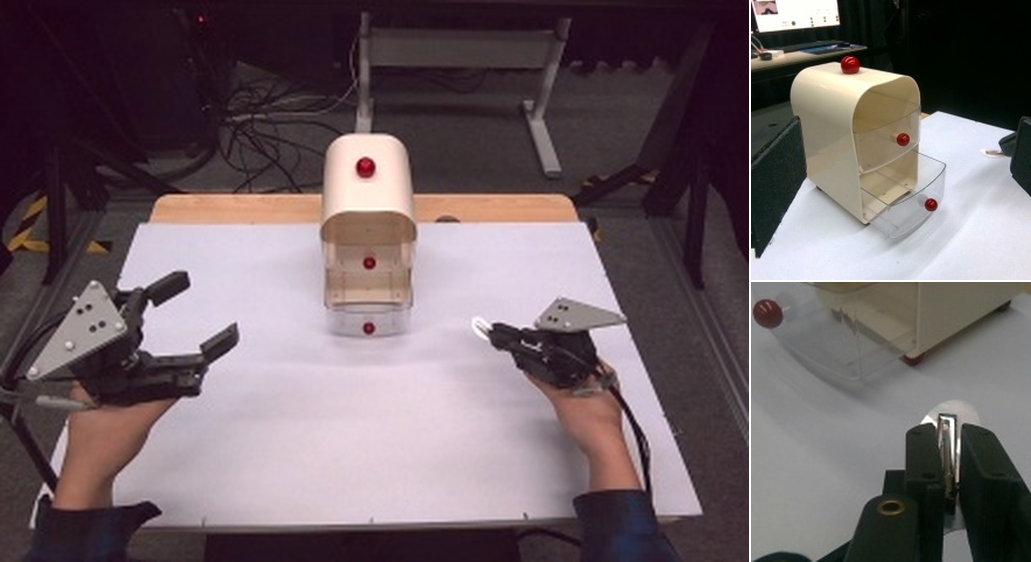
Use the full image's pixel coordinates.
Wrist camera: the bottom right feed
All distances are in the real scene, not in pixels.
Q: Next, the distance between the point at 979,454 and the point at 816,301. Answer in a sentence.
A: The point at 816,301 lies at a distance from the point at 979,454 of about 143 mm.
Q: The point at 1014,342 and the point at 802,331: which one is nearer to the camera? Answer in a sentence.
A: Between the point at 1014,342 and the point at 802,331, the one that comes first in depth is the point at 802,331.
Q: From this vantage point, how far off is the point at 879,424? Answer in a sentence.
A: The distance from the camera to the point at 879,424 is 224 mm.
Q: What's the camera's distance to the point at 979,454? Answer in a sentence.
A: The photo places the point at 979,454 at a depth of 81 mm.
